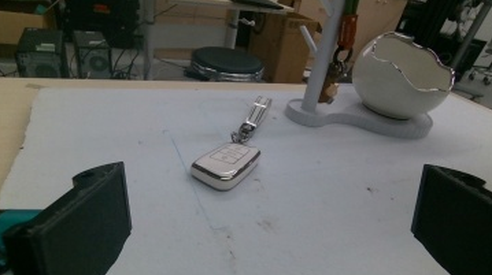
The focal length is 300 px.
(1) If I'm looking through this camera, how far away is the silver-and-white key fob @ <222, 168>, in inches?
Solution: 10.0 inches
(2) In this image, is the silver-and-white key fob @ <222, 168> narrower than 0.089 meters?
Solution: yep
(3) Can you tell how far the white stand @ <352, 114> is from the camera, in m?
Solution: 0.418 meters
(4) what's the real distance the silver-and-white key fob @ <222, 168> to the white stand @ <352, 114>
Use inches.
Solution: 9.8 inches
